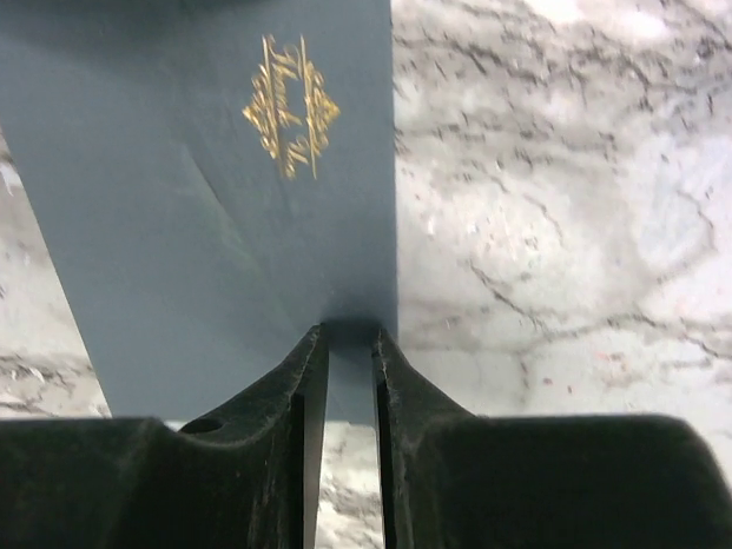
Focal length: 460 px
Input: What's the distance to the surface at [501, 326] from the camera position, in mm?
Output: The camera sees the surface at [501, 326] at a depth of 150 millimetres.
Input: Report the point-to-point distance between the surface at [661, 152] and the surface at [586, 137]. Measure in mm.
Output: The 3D distance between the surface at [661, 152] and the surface at [586, 137] comes to 21 millimetres.
Input: camera to the surface at [586, 137] distance pls
Measure in mm.
Output: The z-distance from the camera to the surface at [586, 137] is 123 millimetres.
Input: The surface at [325, 249] is how far from the surface at [53, 176], in mm?
Output: In the real scene, the surface at [53, 176] and the surface at [325, 249] are separated by 84 millimetres, point to point.
